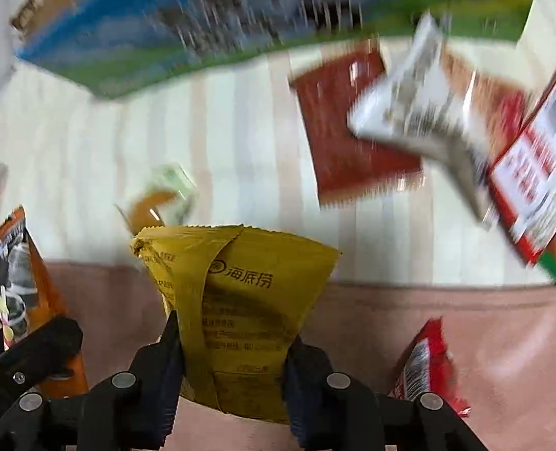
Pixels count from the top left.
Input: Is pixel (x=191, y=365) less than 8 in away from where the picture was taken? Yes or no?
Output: yes
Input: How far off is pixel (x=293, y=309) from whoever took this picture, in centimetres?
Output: 9.0 cm
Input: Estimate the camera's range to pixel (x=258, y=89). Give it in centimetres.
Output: 17.1 cm
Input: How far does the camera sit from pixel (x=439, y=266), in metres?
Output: 0.133 m
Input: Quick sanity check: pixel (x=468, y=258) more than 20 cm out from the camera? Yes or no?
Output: no
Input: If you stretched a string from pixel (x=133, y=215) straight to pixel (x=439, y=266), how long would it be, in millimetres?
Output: 183 mm
